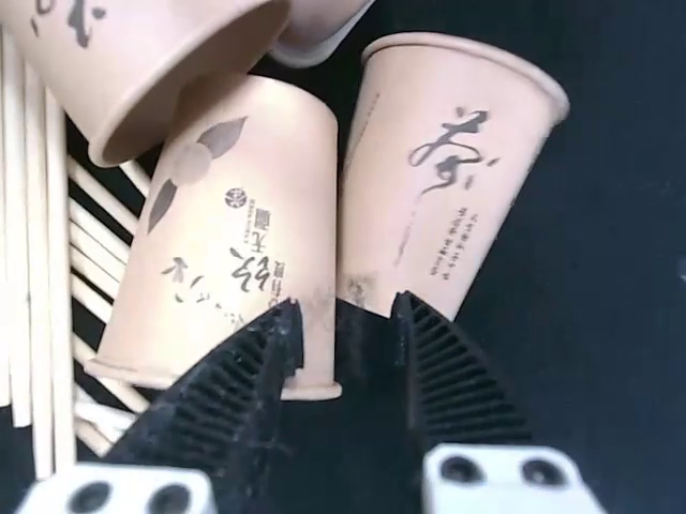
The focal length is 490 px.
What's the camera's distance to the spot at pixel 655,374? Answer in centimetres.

That's 26.5 centimetres.

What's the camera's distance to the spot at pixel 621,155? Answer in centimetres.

That's 24.8 centimetres.

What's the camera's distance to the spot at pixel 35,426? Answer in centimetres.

That's 16.1 centimetres.

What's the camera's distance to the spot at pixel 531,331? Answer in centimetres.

That's 23.6 centimetres.

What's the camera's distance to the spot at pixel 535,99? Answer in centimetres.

That's 14.6 centimetres.

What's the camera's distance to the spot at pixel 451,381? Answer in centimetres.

That's 10.0 centimetres.

